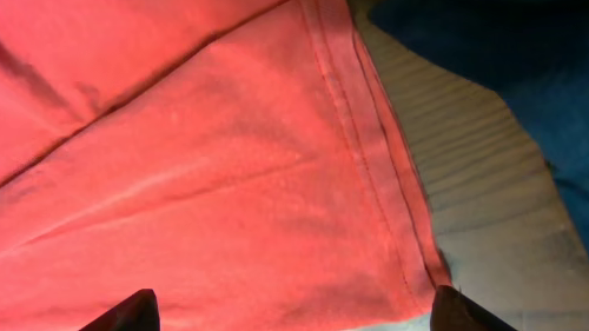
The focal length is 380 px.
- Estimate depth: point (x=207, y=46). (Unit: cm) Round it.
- about 19 centimeters
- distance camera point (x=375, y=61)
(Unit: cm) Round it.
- about 18 centimeters
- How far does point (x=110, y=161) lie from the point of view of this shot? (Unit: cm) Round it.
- about 21 centimeters
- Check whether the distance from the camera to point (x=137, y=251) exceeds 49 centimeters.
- no
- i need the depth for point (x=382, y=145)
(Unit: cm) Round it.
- about 19 centimeters
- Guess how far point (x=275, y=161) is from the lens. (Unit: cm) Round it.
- about 20 centimeters
